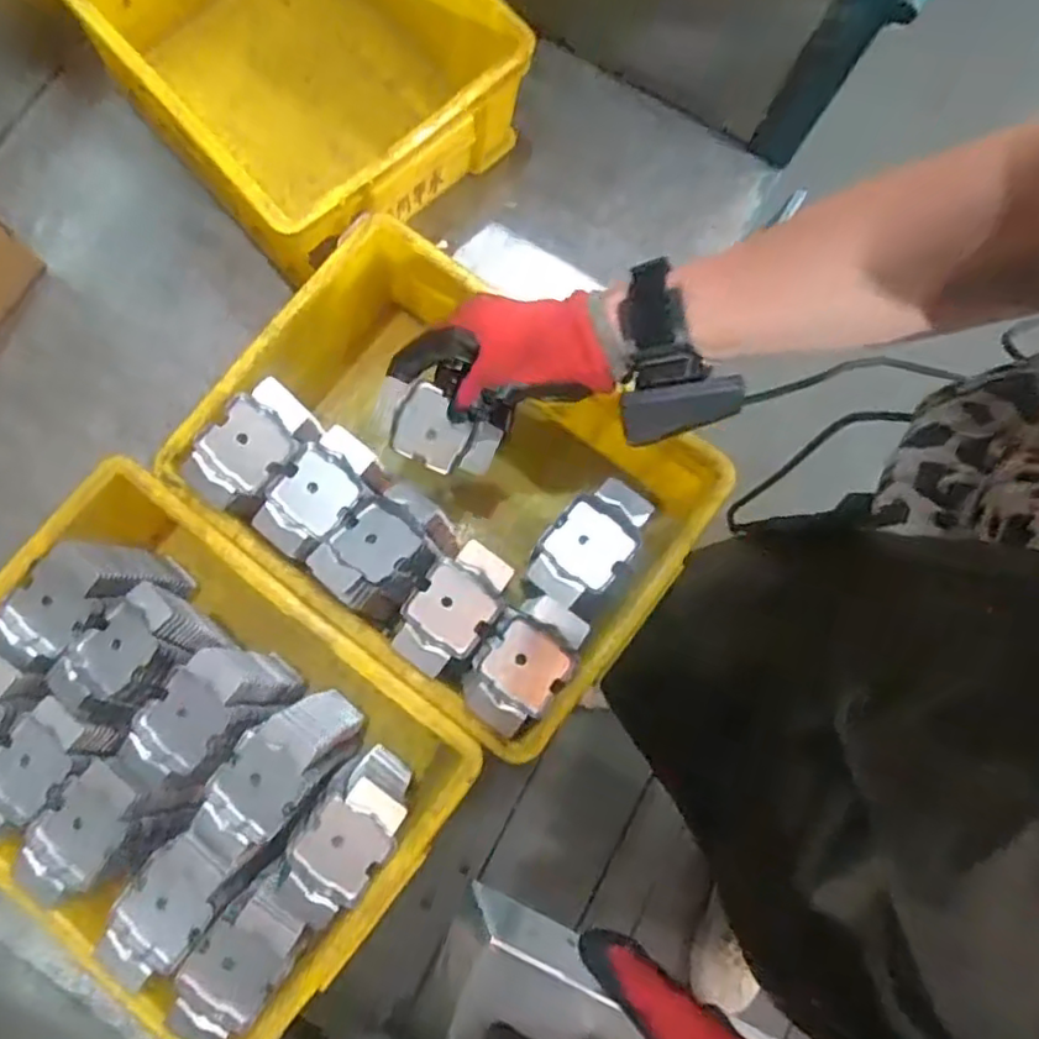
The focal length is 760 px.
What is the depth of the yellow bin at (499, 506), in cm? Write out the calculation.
Endpoints: (258, 334), (635, 634)
Real size: about 37.1 cm
Size in pixels = sqrt((635 - 258)^2 + (634 - 334)^2) = 482 px
Depth = focal length * real size / size in pixels = 760 * 37.1 / 482 = 58.5 cm
